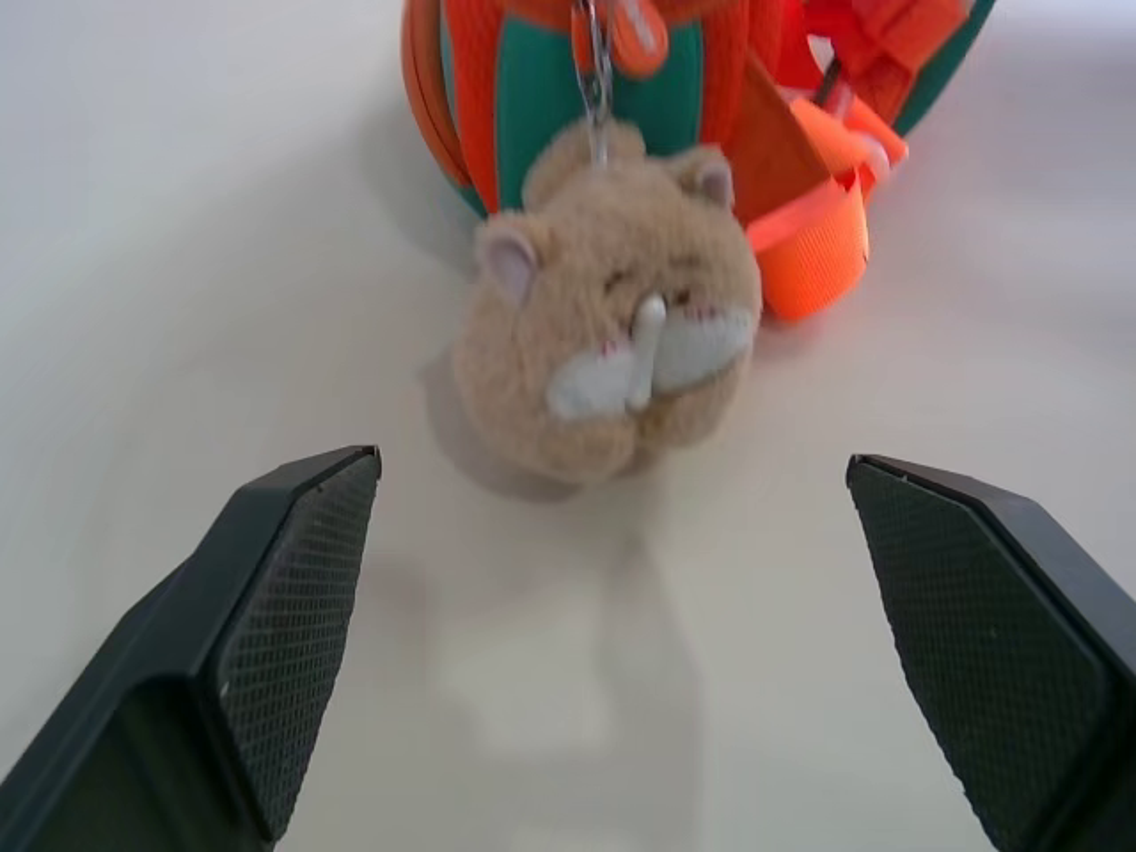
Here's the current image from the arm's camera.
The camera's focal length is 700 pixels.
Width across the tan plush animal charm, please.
5.9 centimeters
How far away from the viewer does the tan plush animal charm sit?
13.7 centimeters
